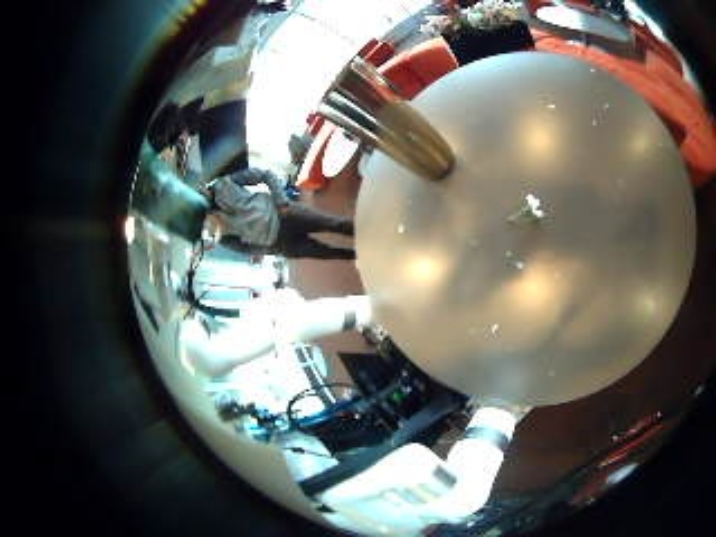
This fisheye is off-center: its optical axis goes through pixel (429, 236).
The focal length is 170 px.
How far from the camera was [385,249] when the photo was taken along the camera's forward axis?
437mm

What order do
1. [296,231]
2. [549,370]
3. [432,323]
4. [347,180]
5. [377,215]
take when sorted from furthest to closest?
[347,180] > [296,231] > [377,215] > [432,323] > [549,370]

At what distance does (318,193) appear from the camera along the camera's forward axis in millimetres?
2736

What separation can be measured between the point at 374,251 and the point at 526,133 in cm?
47.0

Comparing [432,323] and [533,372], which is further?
[432,323]

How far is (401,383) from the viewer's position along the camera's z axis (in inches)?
12.58

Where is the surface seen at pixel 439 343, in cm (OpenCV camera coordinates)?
(2.0, 22.3, 31.4)

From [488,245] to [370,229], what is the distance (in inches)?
13.57

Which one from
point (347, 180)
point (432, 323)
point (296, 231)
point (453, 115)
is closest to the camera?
point (432, 323)

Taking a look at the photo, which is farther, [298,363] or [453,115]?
[298,363]

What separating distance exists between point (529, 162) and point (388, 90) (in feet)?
0.885

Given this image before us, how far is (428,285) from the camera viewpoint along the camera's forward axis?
35.1 cm

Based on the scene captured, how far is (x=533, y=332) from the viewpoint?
0.226m

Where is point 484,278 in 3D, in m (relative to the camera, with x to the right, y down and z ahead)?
(0.098, 0.076, 0.290)

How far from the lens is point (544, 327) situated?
218 millimetres

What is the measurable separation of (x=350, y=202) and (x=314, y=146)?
56.60 inches

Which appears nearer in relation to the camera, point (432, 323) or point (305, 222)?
point (432, 323)

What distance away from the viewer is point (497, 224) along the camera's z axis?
290 millimetres

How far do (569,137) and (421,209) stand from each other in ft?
1.142

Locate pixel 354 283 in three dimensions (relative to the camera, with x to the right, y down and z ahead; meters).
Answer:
(-0.852, 0.523, 1.760)

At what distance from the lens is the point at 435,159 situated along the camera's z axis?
31.8cm

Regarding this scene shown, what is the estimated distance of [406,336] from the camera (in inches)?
14.28

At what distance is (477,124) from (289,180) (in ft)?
16.541
